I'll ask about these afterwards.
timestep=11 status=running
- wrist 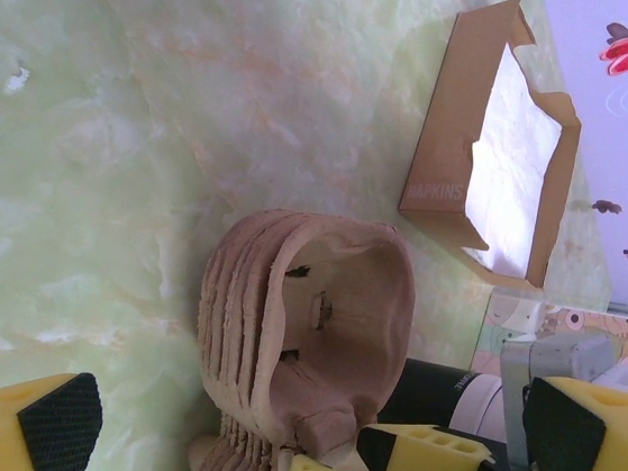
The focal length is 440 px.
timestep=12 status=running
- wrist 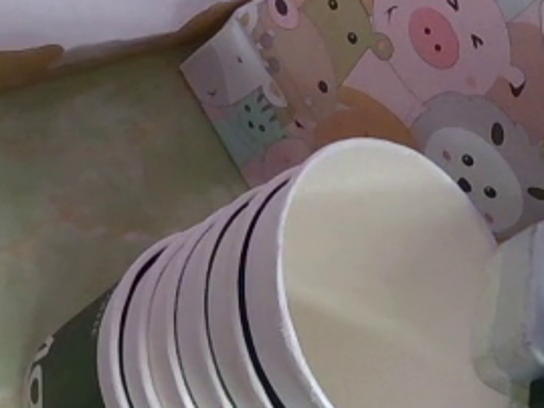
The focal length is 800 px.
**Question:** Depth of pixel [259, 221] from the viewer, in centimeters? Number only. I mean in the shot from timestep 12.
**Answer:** 20

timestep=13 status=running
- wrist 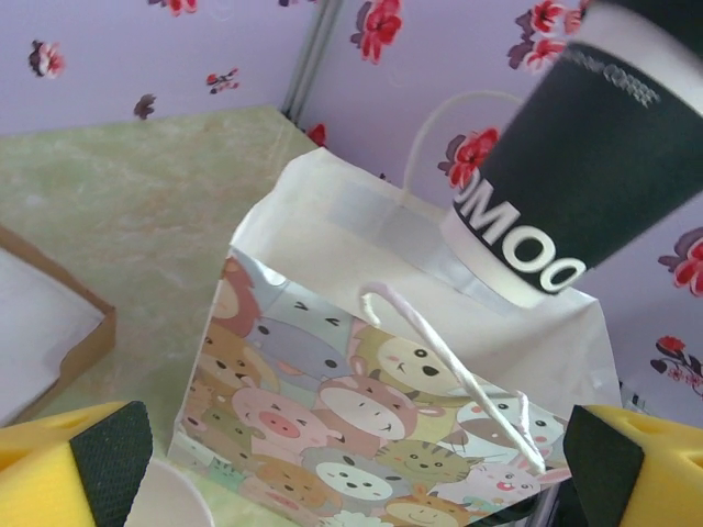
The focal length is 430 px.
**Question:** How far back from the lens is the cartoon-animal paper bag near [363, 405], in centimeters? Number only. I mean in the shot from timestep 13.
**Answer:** 22

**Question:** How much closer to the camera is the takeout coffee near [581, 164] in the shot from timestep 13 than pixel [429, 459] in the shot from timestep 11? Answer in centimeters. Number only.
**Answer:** 4

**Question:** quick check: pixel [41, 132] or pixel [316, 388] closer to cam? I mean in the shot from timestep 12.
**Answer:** pixel [316, 388]

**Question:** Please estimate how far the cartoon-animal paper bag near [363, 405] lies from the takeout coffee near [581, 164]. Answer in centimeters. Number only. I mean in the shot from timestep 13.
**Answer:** 15

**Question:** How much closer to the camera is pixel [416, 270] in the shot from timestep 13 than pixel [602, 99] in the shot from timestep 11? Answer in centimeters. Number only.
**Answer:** 29

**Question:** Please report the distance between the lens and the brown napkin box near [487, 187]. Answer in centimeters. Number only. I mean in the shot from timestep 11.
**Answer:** 42

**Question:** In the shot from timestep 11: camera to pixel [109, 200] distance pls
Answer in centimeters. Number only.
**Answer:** 21

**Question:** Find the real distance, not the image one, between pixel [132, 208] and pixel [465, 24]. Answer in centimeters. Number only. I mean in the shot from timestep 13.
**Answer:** 54

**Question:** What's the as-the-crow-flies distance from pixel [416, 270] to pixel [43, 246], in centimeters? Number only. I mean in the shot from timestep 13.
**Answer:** 39

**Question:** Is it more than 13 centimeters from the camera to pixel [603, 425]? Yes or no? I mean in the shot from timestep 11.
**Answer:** no

